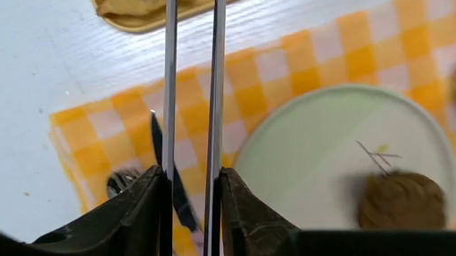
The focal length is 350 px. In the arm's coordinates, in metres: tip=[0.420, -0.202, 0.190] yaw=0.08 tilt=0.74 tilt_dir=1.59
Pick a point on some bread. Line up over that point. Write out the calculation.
Bread: at (399, 199)
Where the gripper would land: (189, 127)
Gap right in the image ≈ 0.161 m
Gap up in the image ≈ -0.051 m
Image right, in the arm's axes = (cos(yaw), sin(yaw)) = (cos(0.08), sin(0.08)) = (0.997, 0.080)
Image up, in the arm's axes = (-sin(yaw), cos(yaw)) = (-0.080, 0.997)
Move = gap right × image right + gap up × image up = 0.161 × (0.997, 0.080) + (-0.051) × (-0.080, 0.997) = (0.165, -0.038) m
New position = tip + move = (0.420, -0.202) + (0.165, -0.038) = (0.585, -0.240) m
Length of the move = √(0.165² + (-0.038)²) = 0.169 m
Lined up before moving (within 0.02 m)? 0.169 ≥ 0.02, so no
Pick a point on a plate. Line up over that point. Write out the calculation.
Plate: at (307, 162)
Where the gripper would land: (189, 127)
Gap right in the image ≈ 0.106 m
Gap up in the image ≈ -0.033 m
Image right, in the arm's axes = (cos(yaw), sin(yaw)) = (cos(0.08), sin(0.08)) = (0.997, 0.080)
Image up, in the arm's axes = (-sin(yaw), cos(yaw)) = (-0.080, 0.997)
Move = gap right × image right + gap up × image up = 0.106 × (0.997, 0.080) + (-0.033) × (-0.080, 0.997) = (0.108, -0.024) m
New position = tip + move = (0.420, -0.202) + (0.108, -0.024) = (0.528, -0.226) m
Length of the move = √(0.108² + (-0.024)²) = 0.111 m
Lined up before moving (within 0.02 m)? 0.111 ≥ 0.02, so no
